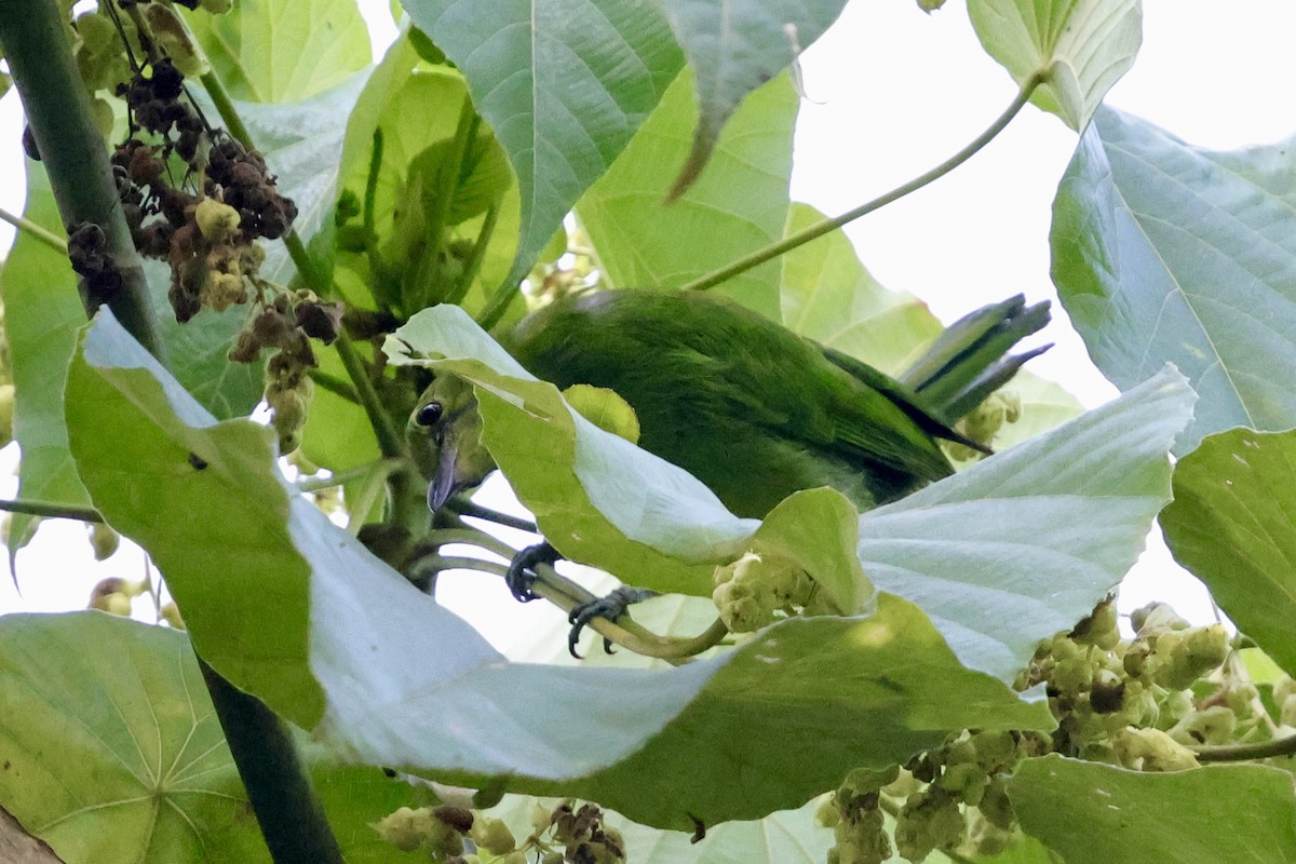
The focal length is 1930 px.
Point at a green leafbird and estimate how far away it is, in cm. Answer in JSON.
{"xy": [745, 397], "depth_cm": 49.5}
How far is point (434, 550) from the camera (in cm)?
32.9
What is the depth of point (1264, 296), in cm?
33.8
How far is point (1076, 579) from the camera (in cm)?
24.3
